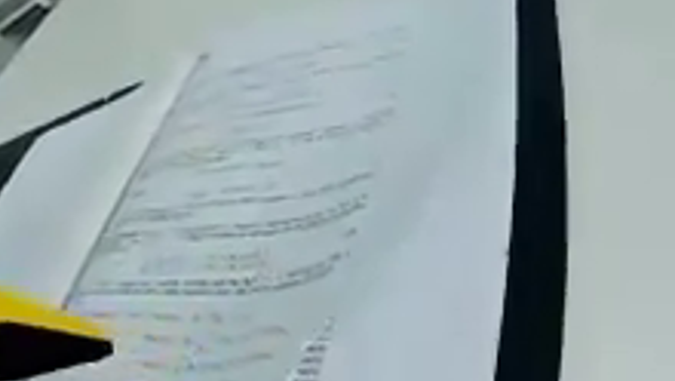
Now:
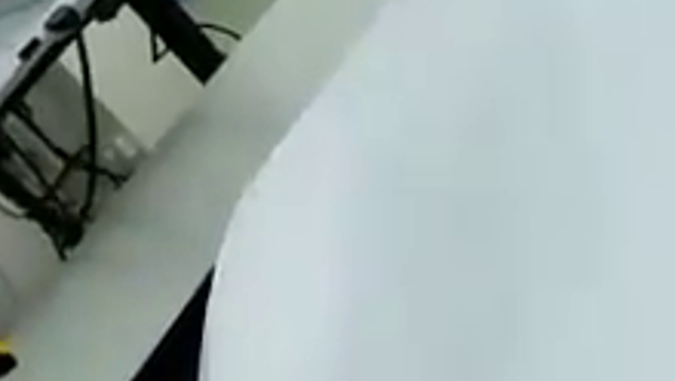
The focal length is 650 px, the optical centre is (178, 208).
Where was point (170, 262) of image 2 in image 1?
out of view
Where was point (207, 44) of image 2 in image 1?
out of view
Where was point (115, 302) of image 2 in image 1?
out of view
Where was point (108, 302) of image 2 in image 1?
out of view
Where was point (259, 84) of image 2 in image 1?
out of view
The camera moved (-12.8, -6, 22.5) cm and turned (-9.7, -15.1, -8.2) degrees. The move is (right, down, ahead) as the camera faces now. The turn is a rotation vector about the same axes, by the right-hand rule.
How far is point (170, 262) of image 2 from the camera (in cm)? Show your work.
Match in image 1: out of view, so can't triangulate
Depth ≈ 34.9 cm
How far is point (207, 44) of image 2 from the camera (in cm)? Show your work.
Match in image 1: out of view, so can't triangulate
Depth ≈ 57.3 cm
